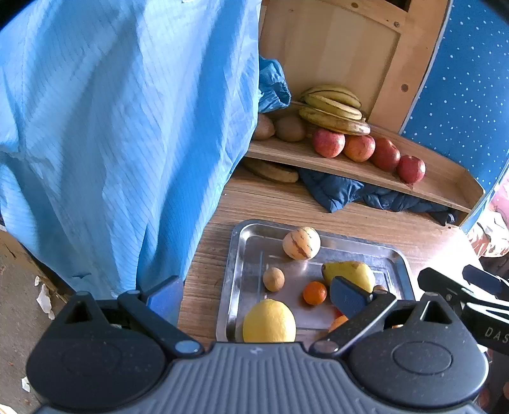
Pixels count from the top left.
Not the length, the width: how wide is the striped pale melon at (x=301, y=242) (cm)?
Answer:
4.8
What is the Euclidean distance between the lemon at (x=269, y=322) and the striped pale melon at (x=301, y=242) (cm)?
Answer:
10.8
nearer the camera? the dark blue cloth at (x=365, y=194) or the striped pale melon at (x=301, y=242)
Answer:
striped pale melon
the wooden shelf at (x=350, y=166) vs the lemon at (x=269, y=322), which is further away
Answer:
wooden shelf
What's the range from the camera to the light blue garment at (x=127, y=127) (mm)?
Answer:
132
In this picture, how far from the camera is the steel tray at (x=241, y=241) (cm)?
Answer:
29.3
